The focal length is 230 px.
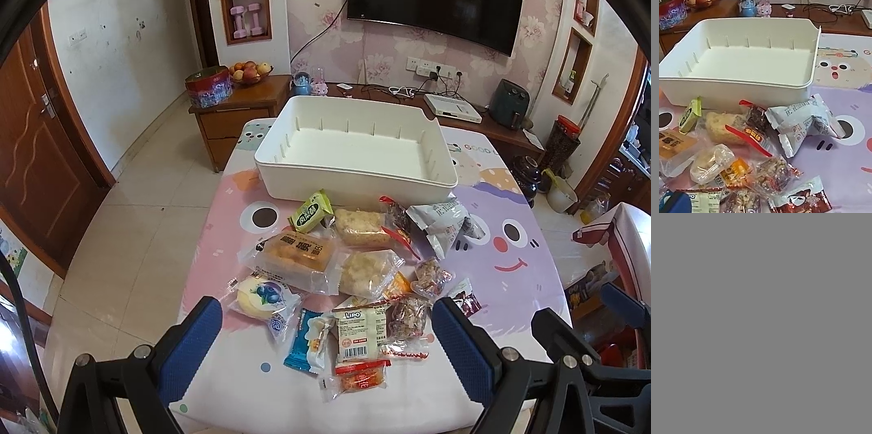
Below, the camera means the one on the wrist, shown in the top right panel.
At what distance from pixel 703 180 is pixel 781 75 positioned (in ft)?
0.975

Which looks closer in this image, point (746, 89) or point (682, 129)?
point (746, 89)

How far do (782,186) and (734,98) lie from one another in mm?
175

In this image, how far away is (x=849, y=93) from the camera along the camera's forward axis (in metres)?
0.444

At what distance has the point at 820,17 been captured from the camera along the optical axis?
137.2cm

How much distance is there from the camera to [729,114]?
401 millimetres

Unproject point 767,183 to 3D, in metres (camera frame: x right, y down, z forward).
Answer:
(0.001, 0.104, 0.300)

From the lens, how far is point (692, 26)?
4.081 ft

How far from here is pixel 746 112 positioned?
0.386 metres

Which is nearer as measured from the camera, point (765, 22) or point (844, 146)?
point (844, 146)

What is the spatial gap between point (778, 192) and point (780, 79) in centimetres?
26.4

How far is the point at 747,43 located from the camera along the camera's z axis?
588 mm

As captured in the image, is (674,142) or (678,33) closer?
(674,142)

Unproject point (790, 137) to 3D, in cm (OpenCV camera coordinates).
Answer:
(3.7, 4.7, 34.1)

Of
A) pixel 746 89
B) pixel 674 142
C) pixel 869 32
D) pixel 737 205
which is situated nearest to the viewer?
pixel 737 205

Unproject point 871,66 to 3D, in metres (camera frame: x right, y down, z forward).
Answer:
(0.251, -0.100, 0.501)

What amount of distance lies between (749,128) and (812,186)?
0.131m

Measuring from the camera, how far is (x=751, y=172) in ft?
1.084

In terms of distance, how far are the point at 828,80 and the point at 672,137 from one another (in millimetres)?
331

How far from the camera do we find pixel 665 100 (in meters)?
0.493

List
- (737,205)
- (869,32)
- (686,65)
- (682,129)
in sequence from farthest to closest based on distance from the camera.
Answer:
(869,32) > (686,65) > (682,129) > (737,205)

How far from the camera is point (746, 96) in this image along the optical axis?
387 millimetres

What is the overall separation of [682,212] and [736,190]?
0.206 meters
